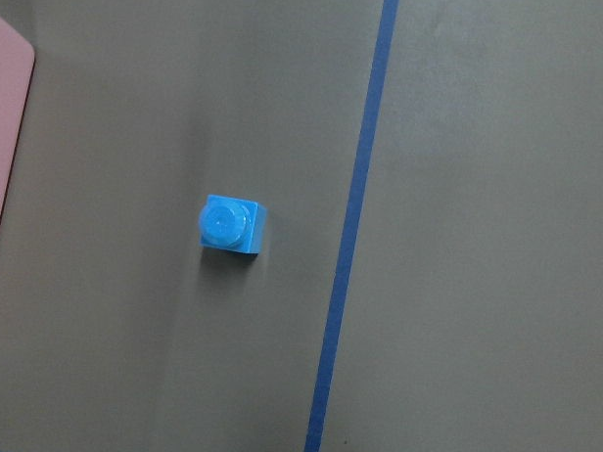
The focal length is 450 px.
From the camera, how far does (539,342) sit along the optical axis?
292 mm

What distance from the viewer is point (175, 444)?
304mm

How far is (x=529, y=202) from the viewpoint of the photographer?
29.9 centimetres

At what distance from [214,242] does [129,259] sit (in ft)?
0.301

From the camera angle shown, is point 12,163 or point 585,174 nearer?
point 585,174

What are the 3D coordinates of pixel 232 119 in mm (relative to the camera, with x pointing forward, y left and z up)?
(316, 48, 74)

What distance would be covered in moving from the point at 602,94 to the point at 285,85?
0.214 metres

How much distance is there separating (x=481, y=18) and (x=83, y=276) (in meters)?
0.328

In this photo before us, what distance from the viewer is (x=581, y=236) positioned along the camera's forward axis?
11.61 inches

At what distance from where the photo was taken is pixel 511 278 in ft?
0.972

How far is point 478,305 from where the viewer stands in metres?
0.297

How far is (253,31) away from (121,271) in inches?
7.54

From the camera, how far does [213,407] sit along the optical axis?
0.997 ft

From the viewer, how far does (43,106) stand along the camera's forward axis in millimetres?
326

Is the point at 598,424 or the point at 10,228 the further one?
the point at 10,228

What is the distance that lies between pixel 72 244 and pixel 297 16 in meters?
0.224

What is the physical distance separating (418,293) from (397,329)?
0.089 feet

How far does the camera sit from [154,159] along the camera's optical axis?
31.8cm

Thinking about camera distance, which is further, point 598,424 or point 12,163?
point 12,163

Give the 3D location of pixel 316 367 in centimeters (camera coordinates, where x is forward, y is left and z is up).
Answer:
(30.1, -1.0, -9.4)

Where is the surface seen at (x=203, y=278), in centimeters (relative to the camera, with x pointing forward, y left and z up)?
(31.0, 6.7, -3.6)
